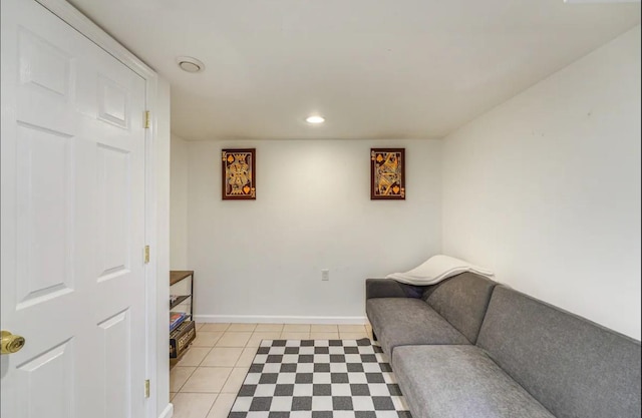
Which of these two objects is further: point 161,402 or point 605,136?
point 161,402

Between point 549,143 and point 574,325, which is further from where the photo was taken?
point 549,143

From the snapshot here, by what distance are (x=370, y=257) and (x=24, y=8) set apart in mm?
3029

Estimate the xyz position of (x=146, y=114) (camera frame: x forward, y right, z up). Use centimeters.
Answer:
(153, -100, 54)

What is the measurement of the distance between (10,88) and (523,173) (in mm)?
2543

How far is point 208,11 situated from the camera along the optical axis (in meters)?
1.10

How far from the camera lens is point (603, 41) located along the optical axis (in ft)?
3.80

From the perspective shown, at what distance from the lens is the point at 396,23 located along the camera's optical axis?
116cm

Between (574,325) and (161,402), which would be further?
(161,402)

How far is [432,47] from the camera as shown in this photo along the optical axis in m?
1.33

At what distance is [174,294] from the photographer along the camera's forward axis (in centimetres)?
271

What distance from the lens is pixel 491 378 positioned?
4.61ft

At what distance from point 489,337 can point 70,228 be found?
2312mm

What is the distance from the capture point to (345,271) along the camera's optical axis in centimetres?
316

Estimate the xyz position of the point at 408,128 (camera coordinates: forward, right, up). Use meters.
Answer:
(2.73, 0.90, 0.82)

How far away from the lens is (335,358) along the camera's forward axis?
241 cm

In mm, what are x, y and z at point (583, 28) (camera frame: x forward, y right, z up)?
(1146, 1131, 779)

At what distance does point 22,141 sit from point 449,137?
323cm

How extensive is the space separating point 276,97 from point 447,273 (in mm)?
2089

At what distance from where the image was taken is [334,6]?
3.49ft

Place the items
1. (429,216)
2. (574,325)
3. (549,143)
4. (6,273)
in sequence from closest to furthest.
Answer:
(6,273), (574,325), (549,143), (429,216)

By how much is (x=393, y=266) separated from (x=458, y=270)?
882 mm

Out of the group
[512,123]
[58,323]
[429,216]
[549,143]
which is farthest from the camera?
[429,216]
